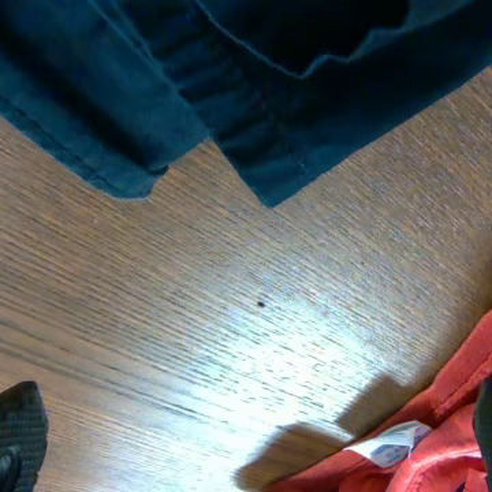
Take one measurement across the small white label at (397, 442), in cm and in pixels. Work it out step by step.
Real span ~ 3.3 cm
Opposite edges: (366, 457), (430, 428)
Span in pixels = sqrt((430 - 366)**2 + (457 - 428)**2) = 70 px
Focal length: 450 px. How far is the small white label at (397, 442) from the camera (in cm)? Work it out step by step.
Distance = focal length * real span / span in pixels = 450 * 3.3 / 70 = 21.2 cm
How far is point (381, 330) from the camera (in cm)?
17.8
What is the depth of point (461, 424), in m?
0.191
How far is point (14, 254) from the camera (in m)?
0.139
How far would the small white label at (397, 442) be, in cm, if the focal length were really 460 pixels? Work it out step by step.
Distance = focal length * real span / span in pixels = 460 * 3.3 / 70 = 21.7 cm
